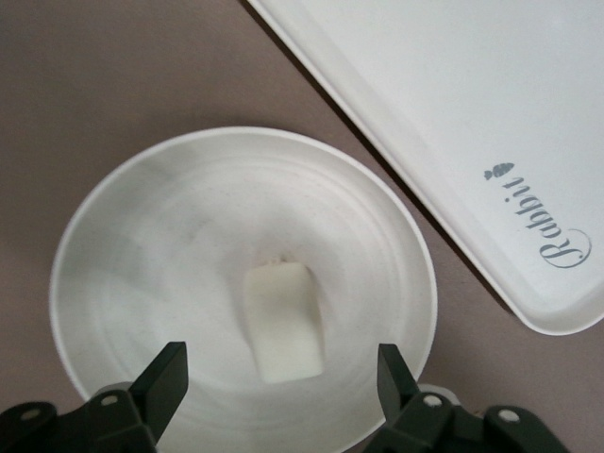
1. Roughly how far is pixel (45,45) from pixel (453,275) in the actual scene?
A: 24.6 centimetres B: 37.0 centimetres C: 16.3 centimetres
A
2. Say the depth of pixel (45,45).
A: 17.4 centimetres B: 35.4 centimetres
A
3. How far away does pixel (357,414) sit from the point where this was shot?
A: 10.5 centimetres B: 22.1 centimetres C: 5.0 centimetres D: 2.4 centimetres
B
